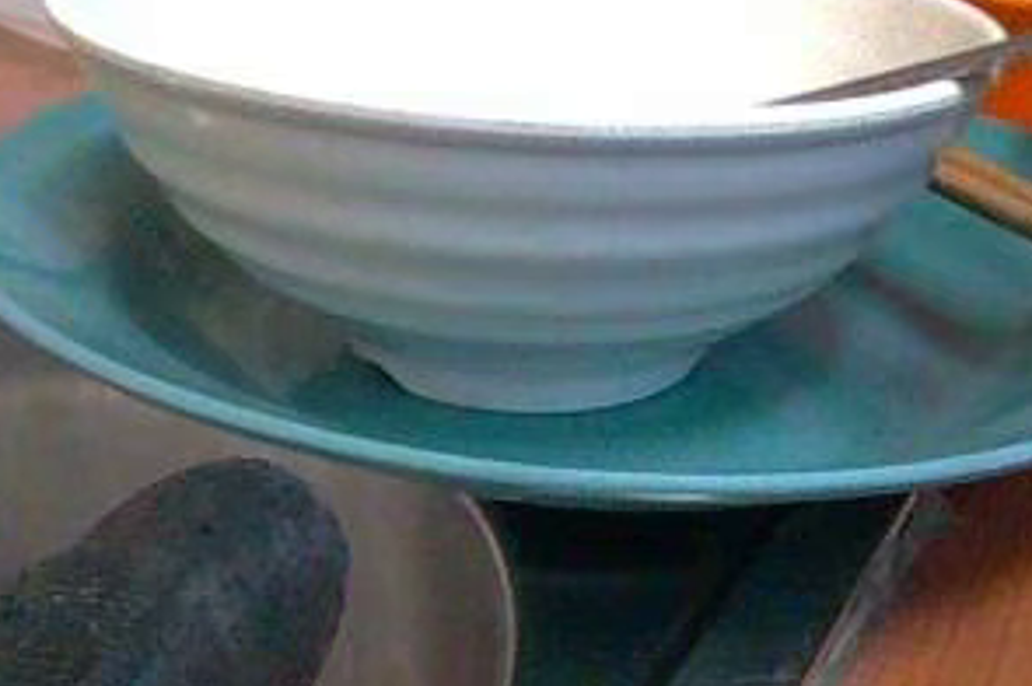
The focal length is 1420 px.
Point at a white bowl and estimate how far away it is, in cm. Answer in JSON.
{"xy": [488, 138], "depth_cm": 17.2}
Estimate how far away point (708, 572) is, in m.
0.220
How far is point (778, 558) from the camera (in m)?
0.224
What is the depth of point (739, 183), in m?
0.190
